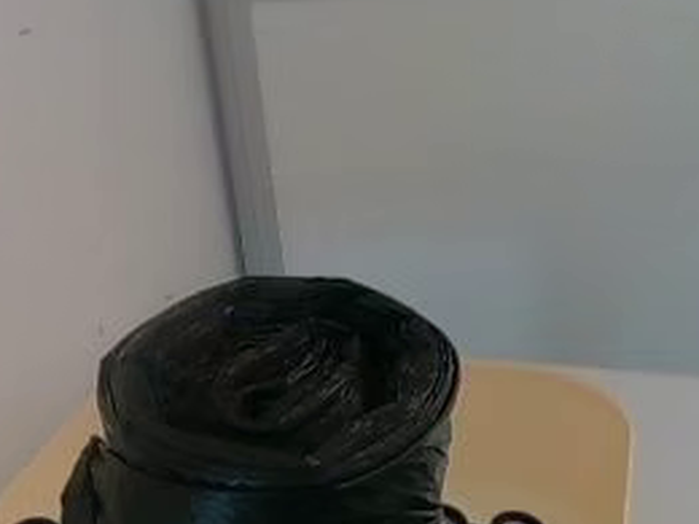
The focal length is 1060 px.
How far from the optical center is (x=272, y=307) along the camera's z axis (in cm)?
14.6

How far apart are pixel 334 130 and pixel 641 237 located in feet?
0.768

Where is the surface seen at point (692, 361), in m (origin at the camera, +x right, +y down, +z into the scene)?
(0.256, 0.076, 0.819)

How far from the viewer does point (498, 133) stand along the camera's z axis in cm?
77.2

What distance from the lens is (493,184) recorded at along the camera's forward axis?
0.788 m

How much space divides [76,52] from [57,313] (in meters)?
0.150

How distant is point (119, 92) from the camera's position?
659mm

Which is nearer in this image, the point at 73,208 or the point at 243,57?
the point at 73,208

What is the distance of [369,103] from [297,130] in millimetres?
59

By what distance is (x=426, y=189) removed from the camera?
0.798m

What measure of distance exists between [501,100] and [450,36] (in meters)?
0.057

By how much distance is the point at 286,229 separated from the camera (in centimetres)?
83.4

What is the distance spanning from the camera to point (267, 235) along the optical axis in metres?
0.845

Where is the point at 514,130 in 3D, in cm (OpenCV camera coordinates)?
(11.5, -9.2, 77.0)

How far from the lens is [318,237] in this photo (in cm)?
83.2

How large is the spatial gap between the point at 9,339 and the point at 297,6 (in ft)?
1.083

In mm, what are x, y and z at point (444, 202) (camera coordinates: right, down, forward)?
(69, -43, 800)

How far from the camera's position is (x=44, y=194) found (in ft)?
1.919

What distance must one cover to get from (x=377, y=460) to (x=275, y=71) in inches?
26.66
